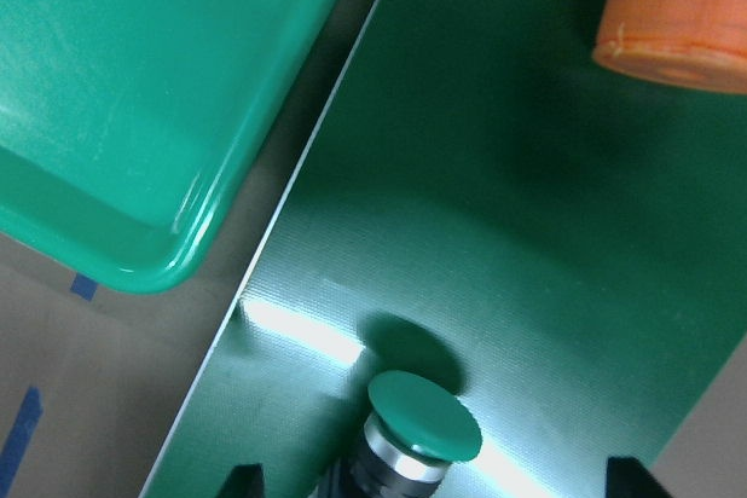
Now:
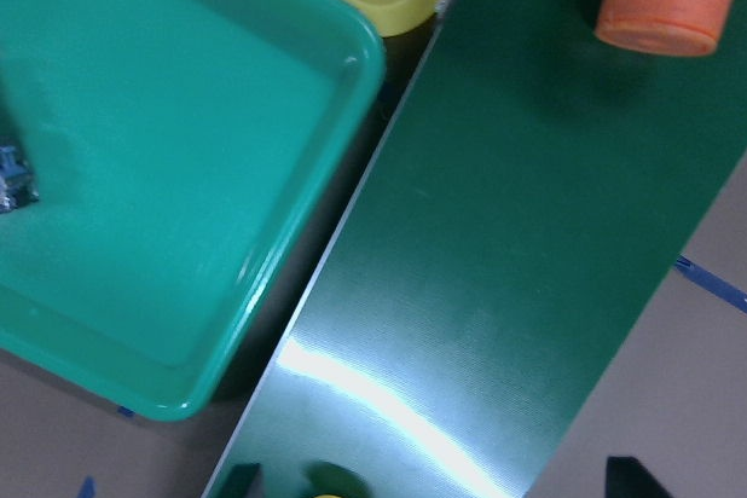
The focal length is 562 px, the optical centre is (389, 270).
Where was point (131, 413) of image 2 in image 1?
[89, 290]
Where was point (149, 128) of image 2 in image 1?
out of view
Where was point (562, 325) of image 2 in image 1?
out of view
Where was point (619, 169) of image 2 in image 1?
out of view
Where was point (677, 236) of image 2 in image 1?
out of view
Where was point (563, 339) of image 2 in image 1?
out of view
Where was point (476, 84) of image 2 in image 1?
out of view
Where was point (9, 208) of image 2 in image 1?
out of view
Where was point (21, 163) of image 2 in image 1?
out of view
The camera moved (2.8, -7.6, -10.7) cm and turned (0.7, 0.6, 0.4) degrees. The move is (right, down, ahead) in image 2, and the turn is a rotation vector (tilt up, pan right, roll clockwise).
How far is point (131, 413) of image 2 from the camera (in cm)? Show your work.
Match in image 1: (89, 290)
Lens distortion: small
With the camera's turn undone = (89, 290) rotated by (-0.7, -0.6, -0.4) degrees = (81, 299)
Shift in y = 299 − 413 = -114 px
Pixels from centre = 299 − 270 = 29 px
Depth = (focal length × move down − pixels from centre × move ahead) / shift = (562 × (-7.6) − 29 × (-10.7)) / (-114) = (-4271.2 − (-310.3)) / (-114) = -3960.9 / (-114) = 34.7 cm
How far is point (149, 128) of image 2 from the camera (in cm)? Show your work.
Match in image 1: out of view, so can't triangulate
Estimated depth ≈ 30.7 cm
